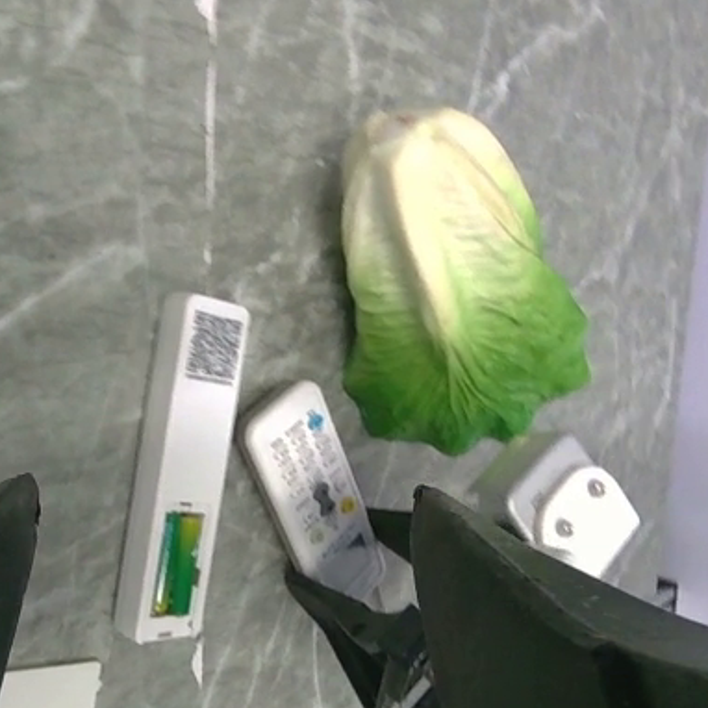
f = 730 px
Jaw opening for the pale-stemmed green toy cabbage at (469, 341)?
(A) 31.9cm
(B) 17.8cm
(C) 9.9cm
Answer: C
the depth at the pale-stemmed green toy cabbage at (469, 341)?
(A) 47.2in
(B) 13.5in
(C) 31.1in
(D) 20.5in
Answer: B
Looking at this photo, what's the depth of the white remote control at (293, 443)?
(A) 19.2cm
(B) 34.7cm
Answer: B
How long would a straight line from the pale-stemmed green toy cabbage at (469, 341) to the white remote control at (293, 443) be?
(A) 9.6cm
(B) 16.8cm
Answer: A
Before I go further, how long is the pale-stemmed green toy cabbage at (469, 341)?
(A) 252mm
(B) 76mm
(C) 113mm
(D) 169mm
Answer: D
